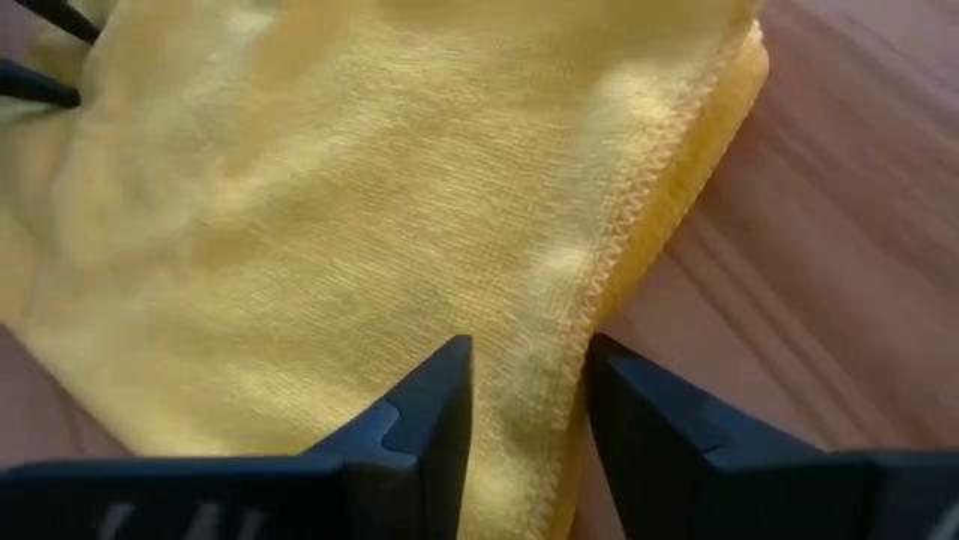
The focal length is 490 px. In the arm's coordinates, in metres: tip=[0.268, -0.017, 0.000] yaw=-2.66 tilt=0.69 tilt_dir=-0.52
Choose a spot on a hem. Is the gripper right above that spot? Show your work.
Hem: pixel (576, 354)
Spot straight below the gripper: (538, 355)
Error right in the picture ≈ 0.009 m
Error up in the picture ≈ 0.000 m
Picture right, in the arm's axes = (cos(yaw), sin(yaw)) = (cos(-2.66), sin(-2.66)) = (-0.886, -0.463)
Picture up, in the arm's axes = (-sin(yaw), cos(yaw)) = (0.463, -0.886)
Move = error right · picture right + error up · picture up = 0.009 · (-0.886, -0.463) + 0.000 · (0.463, -0.886) = (-0.008, -0.004) m
New position = tip + move = (0.268, -0.017) + (-0.008, -0.004) = (0.260, -0.021) m
Length of the move = √((-0.008)² + (-0.004)²) = 0.009 m
Lined up (within 0.02 m)? 0.009 < 0.02, so yes
